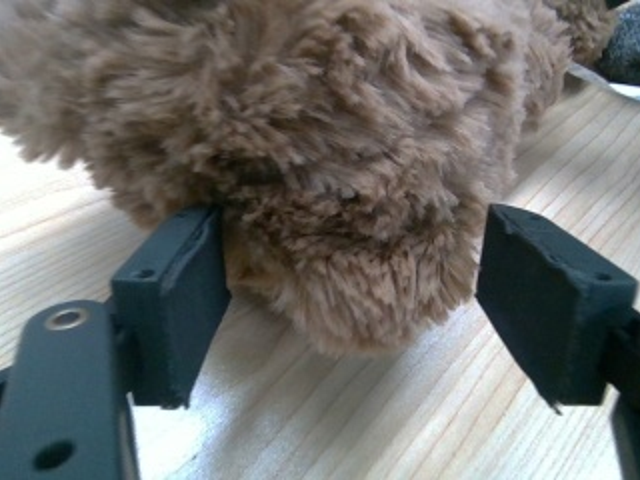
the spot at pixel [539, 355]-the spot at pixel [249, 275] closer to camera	The spot at pixel [539, 355].
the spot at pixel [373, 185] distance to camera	9.1 cm.
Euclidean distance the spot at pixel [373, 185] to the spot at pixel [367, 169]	0.4 cm.
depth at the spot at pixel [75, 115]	10.2 cm.
